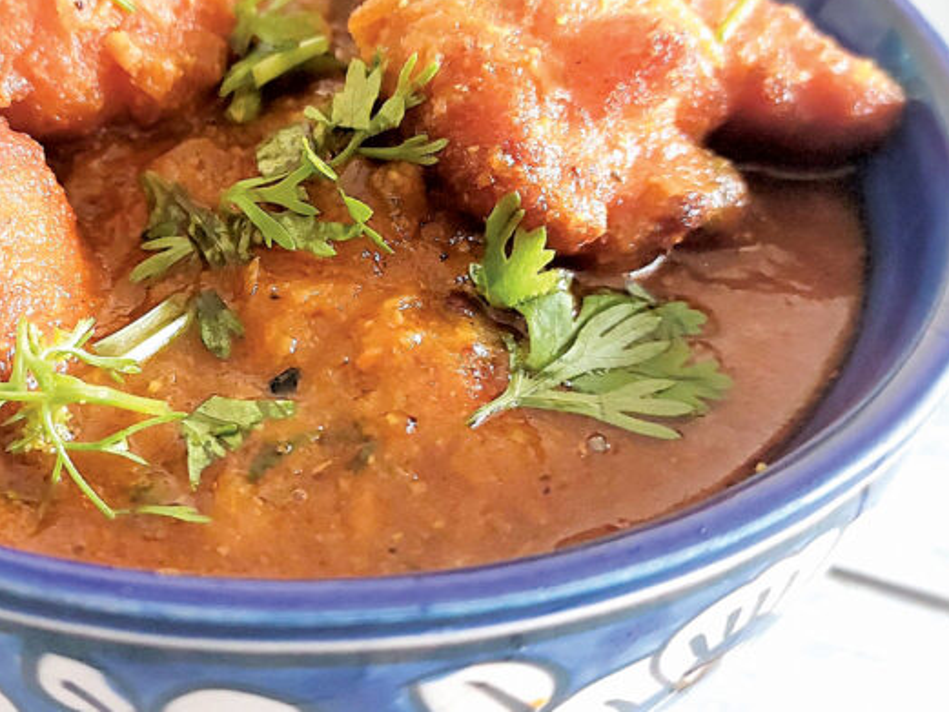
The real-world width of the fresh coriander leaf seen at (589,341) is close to 28 millimetres.
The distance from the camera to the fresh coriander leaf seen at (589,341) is 219 millimetres.
